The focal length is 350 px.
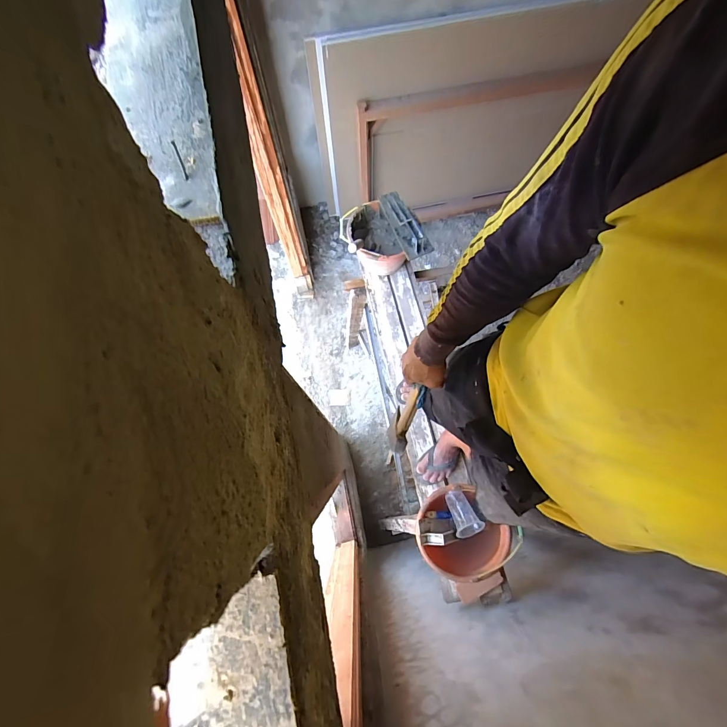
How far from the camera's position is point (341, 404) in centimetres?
255.3

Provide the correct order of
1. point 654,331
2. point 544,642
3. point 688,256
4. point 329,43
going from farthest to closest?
point 329,43 > point 544,642 > point 654,331 > point 688,256

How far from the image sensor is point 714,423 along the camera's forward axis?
0.182 meters

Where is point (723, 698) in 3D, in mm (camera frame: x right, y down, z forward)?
(680, 633, 677)

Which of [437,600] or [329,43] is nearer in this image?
[437,600]

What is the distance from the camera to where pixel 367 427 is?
2.485 meters

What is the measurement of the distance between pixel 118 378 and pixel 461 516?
1130 millimetres

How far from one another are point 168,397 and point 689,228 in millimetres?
236

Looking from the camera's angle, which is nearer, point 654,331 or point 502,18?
point 654,331

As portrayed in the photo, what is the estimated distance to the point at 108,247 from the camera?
4.19 inches

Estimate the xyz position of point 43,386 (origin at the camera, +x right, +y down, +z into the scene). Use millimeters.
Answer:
(-66, 5, 72)

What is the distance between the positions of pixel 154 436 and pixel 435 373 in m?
0.548

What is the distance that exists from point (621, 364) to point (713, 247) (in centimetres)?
7.7

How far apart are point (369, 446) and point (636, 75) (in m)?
2.392

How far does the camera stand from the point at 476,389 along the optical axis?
58.2cm

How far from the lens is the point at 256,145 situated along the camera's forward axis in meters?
1.494

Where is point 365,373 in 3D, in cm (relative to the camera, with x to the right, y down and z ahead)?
(1.5, 7.7, 259.9)

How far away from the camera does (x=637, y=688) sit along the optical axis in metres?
0.743

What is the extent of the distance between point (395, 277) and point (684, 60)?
4.519 ft

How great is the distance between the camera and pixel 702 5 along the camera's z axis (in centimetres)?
15.4

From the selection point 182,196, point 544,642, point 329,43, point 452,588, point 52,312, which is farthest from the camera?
point 329,43

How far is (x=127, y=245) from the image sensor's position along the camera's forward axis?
118 millimetres
